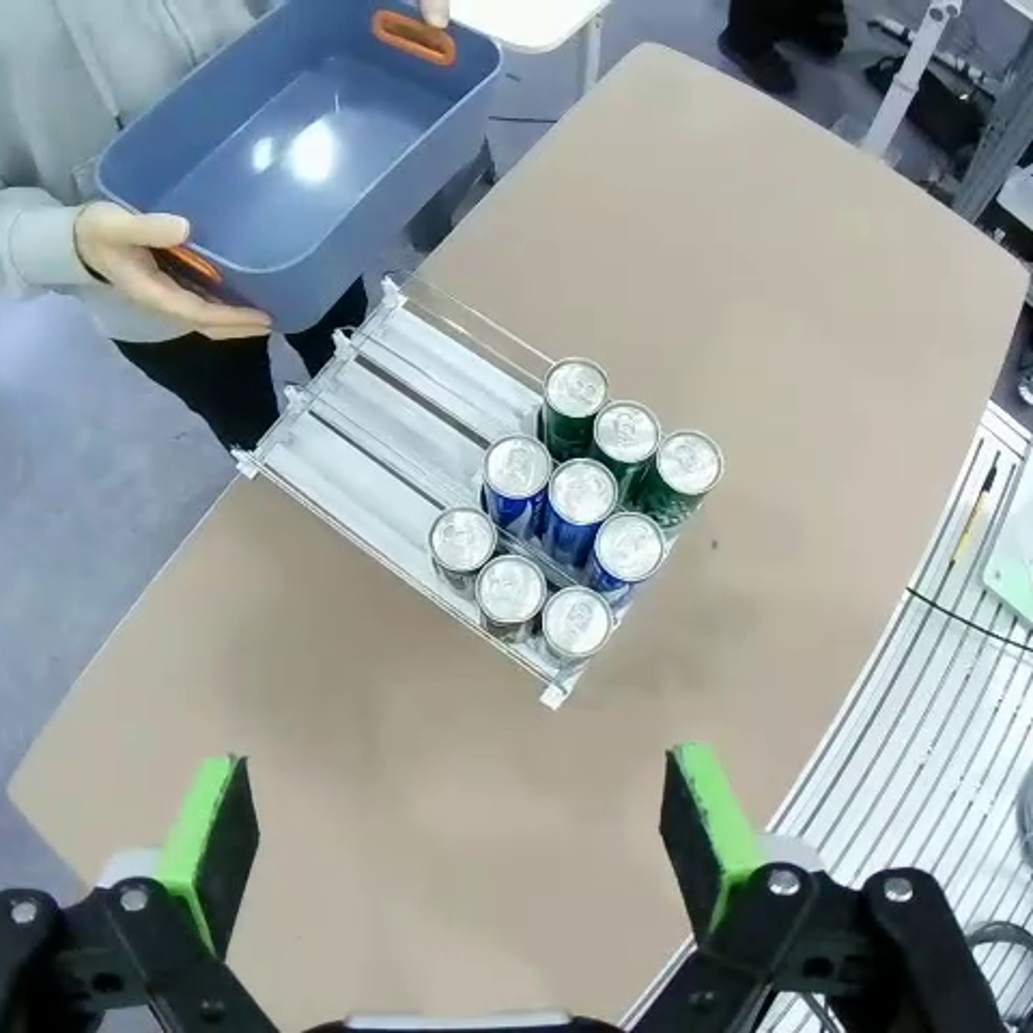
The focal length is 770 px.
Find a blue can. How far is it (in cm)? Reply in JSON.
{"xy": [515, 461], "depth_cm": 57.5}
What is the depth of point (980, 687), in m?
0.755
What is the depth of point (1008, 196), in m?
1.501
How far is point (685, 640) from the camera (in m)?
0.670
